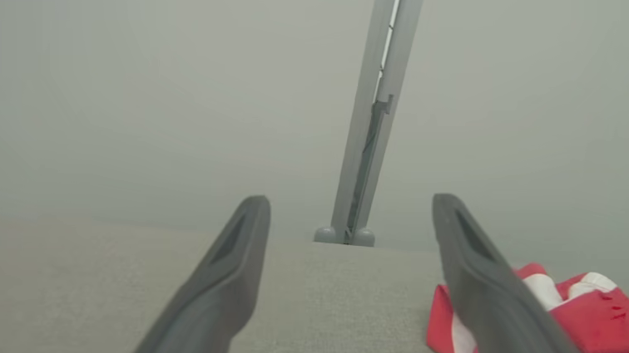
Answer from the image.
Q: Looking at this photo, what's the depth of the spot at pixel (173, 90)? Tell me briefly.
A: Approximately 649 mm.
Q: Which one's nearer, the spot at pixel (467, 35) or the spot at pixel (347, 225)? Tell me briefly.
A: That's the spot at pixel (467, 35).
Q: The spot at pixel (278, 291): more than 800 mm from the lens or not?
A: No.
Q: Compute the depth of the spot at pixel (1, 149) in camera coordinates. Tell me briefly.
A: It's about 672 mm away.
Q: how far is it the spot at pixel (347, 225) to the spot at pixel (278, 291)
Tell me briefly.
A: Best guess: 413 mm.
Q: Estimate how far from the lens the spot at pixel (365, 164) is. Tell me briefly.
A: Around 728 mm.
